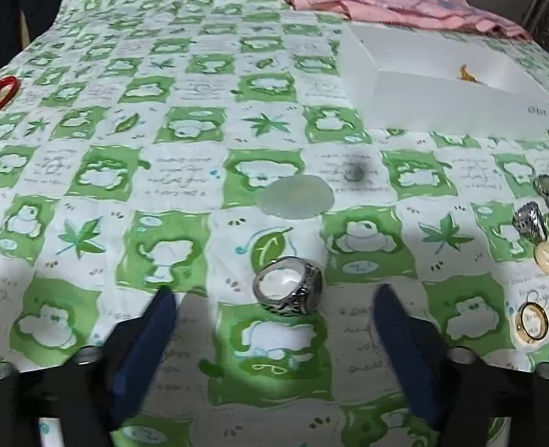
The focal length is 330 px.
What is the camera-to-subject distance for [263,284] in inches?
5.27

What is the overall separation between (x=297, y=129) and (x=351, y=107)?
0.180 ft

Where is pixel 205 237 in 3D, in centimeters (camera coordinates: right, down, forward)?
(-3.2, 0.6, 15.0)

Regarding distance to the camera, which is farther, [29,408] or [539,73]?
[539,73]

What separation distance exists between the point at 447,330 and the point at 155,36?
0.39 metres

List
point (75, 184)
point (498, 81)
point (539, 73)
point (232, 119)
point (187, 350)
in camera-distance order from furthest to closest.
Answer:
1. point (539, 73)
2. point (498, 81)
3. point (232, 119)
4. point (75, 184)
5. point (187, 350)

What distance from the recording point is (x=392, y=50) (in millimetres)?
250

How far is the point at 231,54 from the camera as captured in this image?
0.909 feet

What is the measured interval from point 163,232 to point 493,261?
0.17 m

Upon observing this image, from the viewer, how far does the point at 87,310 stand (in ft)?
0.40

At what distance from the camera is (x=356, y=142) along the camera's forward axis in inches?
7.86

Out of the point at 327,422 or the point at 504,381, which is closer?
the point at 504,381

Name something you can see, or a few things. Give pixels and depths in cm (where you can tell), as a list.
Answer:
- green-and-white patterned cloth (168, 173): 17.4 cm
- chunky silver ring (287, 286)
- pale jade disc (296, 196): 16.8 cm

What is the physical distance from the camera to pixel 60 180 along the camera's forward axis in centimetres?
16.8

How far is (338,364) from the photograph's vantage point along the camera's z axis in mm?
116

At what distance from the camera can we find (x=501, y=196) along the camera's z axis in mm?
176

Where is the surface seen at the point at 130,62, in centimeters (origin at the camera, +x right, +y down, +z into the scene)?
(-14.1, -15.4, 26.9)

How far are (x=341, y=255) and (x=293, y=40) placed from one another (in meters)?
0.26
